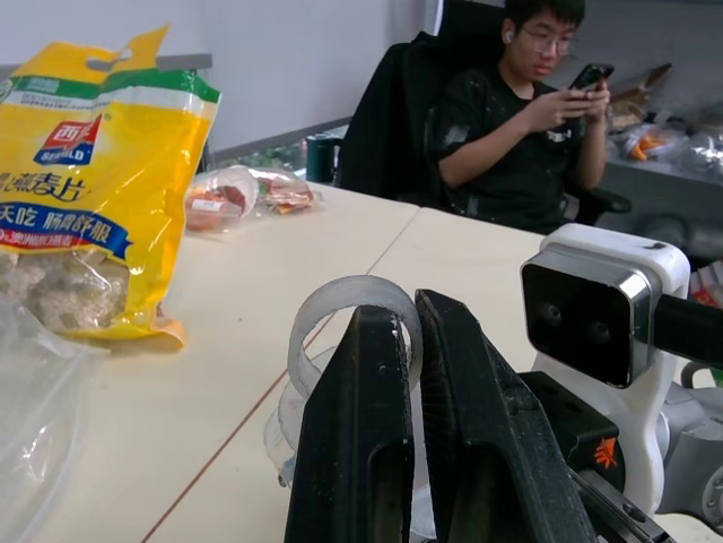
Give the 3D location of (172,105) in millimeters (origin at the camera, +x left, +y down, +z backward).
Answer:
(177, -157, -425)

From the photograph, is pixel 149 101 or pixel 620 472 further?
pixel 149 101

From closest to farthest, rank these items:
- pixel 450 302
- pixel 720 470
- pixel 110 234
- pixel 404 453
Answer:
pixel 404 453
pixel 450 302
pixel 720 470
pixel 110 234

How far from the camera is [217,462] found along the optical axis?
1.047ft

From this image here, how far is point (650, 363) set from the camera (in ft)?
0.462

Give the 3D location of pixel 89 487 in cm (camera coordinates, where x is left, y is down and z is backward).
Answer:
(17.9, 14.4, -29.4)

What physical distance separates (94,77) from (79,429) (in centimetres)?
35.1

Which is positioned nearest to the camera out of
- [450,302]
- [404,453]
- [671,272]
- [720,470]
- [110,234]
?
[404,453]

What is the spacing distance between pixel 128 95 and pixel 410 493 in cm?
47.5

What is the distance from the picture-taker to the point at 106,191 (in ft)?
1.296

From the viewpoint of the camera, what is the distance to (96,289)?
0.382m

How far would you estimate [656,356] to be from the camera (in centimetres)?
14.3

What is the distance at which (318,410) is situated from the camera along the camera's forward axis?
0.218 ft

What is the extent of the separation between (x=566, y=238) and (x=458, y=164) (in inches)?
41.71

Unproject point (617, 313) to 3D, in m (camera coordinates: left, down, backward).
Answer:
(-0.078, 0.013, -0.134)

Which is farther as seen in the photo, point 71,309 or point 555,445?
point 71,309

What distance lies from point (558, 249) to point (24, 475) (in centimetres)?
34.5

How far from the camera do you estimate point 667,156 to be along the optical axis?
53.72 inches

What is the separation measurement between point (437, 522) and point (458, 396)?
0.066ft

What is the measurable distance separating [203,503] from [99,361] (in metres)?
0.177

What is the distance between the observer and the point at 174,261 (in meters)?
0.429

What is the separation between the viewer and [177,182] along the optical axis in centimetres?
42.3

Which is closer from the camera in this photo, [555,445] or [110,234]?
[555,445]
